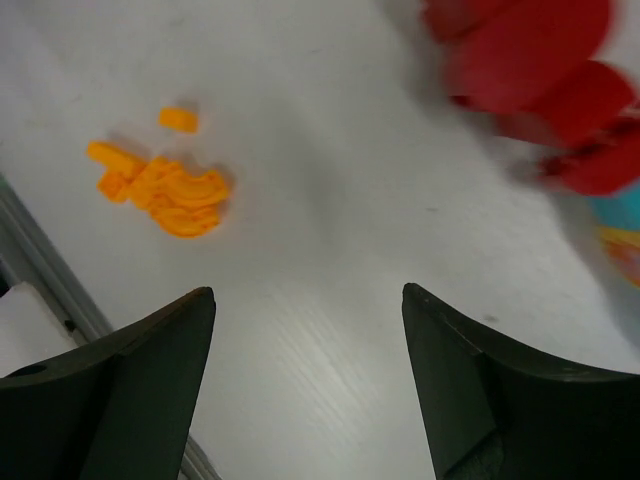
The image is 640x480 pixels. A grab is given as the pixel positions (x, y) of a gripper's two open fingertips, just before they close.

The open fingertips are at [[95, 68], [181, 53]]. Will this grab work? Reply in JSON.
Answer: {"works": false, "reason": "misses"}

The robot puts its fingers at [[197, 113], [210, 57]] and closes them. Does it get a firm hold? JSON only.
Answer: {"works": false, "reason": "finger_hits_object"}

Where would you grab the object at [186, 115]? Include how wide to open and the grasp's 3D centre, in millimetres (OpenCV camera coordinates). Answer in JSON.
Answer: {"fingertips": [[176, 148], [187, 93]], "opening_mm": 33, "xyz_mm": [-84, -73, 235]}

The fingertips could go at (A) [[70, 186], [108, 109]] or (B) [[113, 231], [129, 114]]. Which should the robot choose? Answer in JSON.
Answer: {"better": "B", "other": "slips"}

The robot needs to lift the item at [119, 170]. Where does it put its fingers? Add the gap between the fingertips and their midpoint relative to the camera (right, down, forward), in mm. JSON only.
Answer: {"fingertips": [[117, 215], [151, 134]], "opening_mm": 57, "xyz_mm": [-117, -42, 244]}

